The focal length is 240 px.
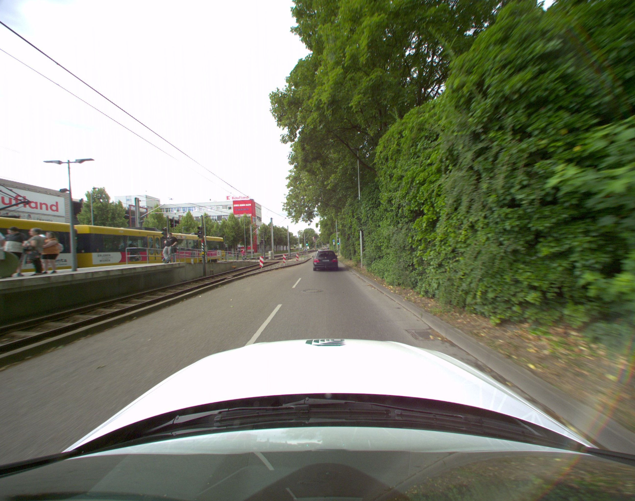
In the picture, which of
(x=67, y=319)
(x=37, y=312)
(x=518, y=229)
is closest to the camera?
(x=518, y=229)

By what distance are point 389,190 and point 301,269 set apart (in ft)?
38.3

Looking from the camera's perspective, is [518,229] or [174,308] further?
[174,308]

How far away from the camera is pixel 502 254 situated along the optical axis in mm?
3587

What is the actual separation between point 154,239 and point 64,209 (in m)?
31.5

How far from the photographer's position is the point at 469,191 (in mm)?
3934

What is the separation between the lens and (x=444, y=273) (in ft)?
15.5

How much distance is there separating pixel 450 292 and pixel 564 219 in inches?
79.5

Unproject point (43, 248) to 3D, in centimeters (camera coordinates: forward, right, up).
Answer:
(755, -884, 1)

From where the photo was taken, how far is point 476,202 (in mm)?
3652

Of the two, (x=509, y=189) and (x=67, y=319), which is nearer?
(x=509, y=189)

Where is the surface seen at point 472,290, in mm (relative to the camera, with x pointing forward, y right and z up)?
(4160, 2643, -716)

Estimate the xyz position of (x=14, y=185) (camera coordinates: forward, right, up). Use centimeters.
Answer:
(3137, -4063, 829)

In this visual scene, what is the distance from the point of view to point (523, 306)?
11.8ft

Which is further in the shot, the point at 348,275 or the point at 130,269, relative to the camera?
the point at 348,275

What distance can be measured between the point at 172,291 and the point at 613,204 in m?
12.3

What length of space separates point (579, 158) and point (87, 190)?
47787mm

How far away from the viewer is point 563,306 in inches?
125

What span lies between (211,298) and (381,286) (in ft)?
19.1

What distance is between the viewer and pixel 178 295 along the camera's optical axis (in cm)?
890

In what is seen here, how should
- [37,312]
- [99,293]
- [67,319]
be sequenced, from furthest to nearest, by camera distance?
[99,293], [37,312], [67,319]

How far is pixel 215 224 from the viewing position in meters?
62.2

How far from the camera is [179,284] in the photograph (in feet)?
37.4
